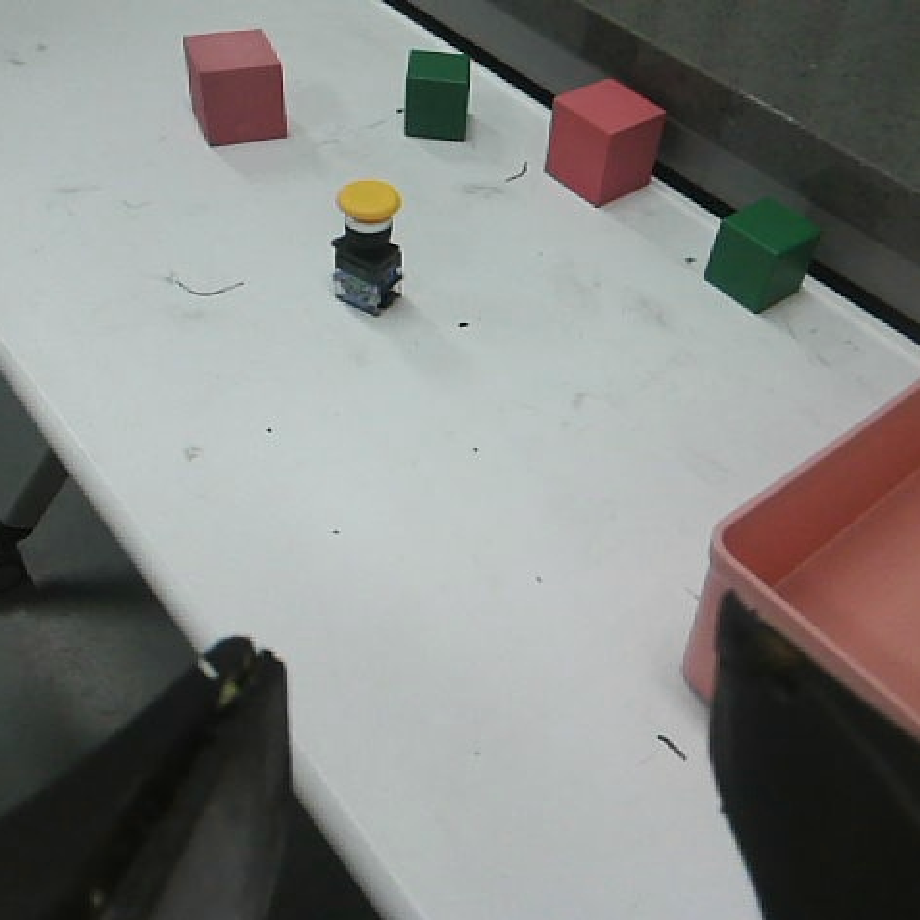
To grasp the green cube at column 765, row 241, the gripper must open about 2.5 in.
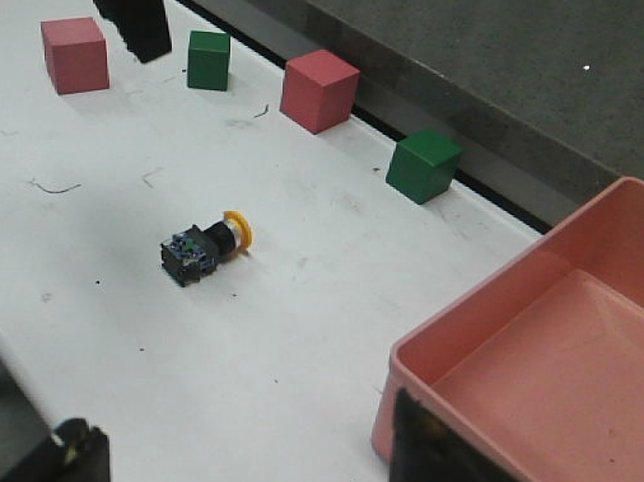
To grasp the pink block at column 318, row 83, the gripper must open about 3.1 in.
